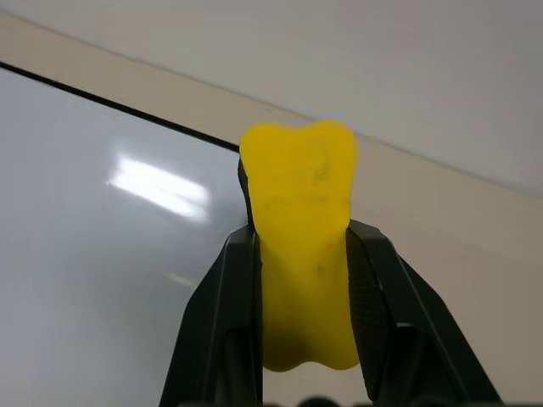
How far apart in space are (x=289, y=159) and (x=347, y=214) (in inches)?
0.91

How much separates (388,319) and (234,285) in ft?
0.10

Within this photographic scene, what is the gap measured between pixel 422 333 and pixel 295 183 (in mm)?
50

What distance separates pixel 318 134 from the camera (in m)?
0.10

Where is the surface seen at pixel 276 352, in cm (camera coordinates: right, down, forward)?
(0.2, 4.0, 8.9)

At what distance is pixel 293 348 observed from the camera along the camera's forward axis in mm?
89

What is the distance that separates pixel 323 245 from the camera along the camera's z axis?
92mm

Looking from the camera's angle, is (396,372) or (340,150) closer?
(396,372)

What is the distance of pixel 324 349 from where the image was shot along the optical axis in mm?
89

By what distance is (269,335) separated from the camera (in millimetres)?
89

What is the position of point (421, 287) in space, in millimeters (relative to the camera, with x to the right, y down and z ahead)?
(32, 17, 68)

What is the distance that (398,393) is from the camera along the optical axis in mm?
67

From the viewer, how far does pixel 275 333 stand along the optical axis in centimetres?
8.9

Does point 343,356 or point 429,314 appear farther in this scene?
point 343,356

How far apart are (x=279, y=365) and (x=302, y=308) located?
0.02 metres

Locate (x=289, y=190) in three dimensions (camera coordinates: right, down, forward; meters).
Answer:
(0.006, -0.004, 0.095)

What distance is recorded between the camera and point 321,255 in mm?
91

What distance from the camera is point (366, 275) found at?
0.07m

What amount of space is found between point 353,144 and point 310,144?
0.01 meters
